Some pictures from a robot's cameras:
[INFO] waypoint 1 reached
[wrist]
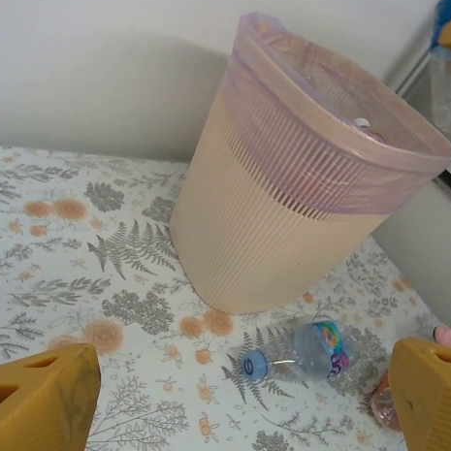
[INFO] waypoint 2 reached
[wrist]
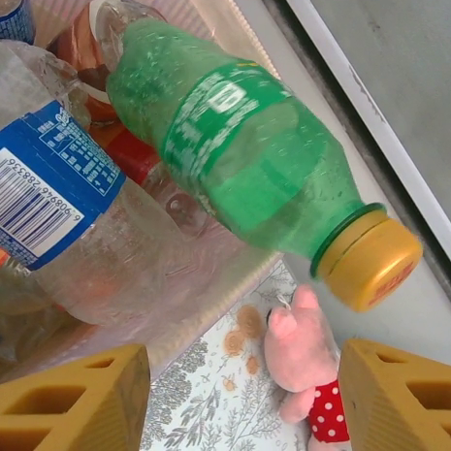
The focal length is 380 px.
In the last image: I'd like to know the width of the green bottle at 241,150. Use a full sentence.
The real width of the green bottle at 241,150 is roughly 5.0 centimeters.
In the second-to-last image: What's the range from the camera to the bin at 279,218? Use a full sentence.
The range from the camera to the bin at 279,218 is 39.6 centimeters.
